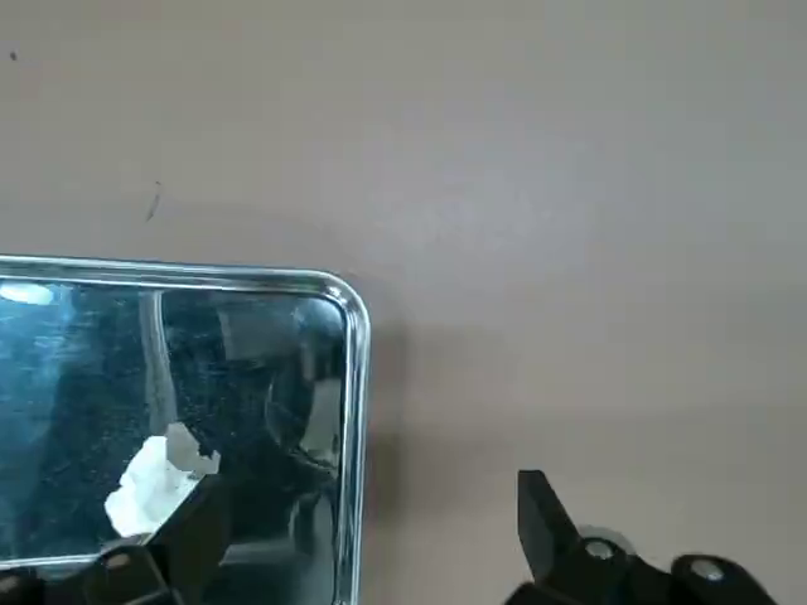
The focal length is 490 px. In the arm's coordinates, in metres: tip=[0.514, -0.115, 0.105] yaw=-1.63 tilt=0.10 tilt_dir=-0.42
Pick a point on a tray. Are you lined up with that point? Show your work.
Tray: at (119, 349)
Where the gripper would land: (383, 403)
Error right in the picture ~ -0.132 m
Error up in the picture ~ 0.030 m
Picture right, in the arm's axes = (cos(yaw), sin(yaw)) = (cos(-1.63), sin(-1.63)) = (-0.059, -0.998)
Picture up, in the arm's axes = (-sin(yaw), cos(yaw)) = (0.998, -0.059)
Move = error right * picture right + error up * picture up = -0.132 * (-0.059, -0.998) + 0.030 * (0.998, -0.059) = (0.038, 0.130) m
Goal = tip + move = (0.514, -0.115) + (0.038, 0.130) = (0.552, 0.015) m
Length of the move = sqrt(0.038**2 + 0.130**2) = 0.135 m
Lined up (within 0.02 m)? 0.135 >= 0.02, so no
